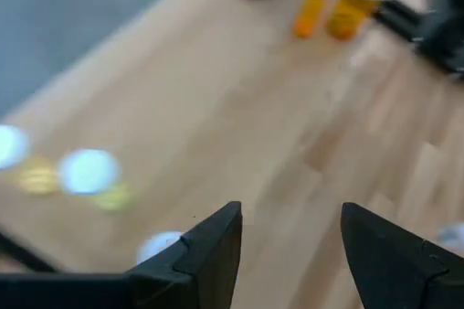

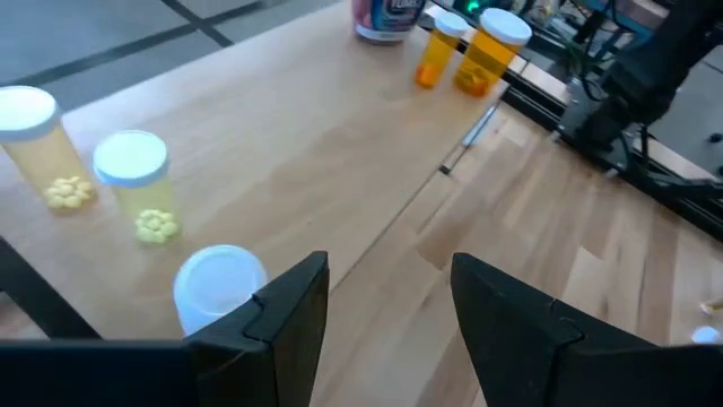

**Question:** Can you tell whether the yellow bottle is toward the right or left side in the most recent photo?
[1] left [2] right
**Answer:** 2

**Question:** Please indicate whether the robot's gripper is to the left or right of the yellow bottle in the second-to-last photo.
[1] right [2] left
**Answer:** 2

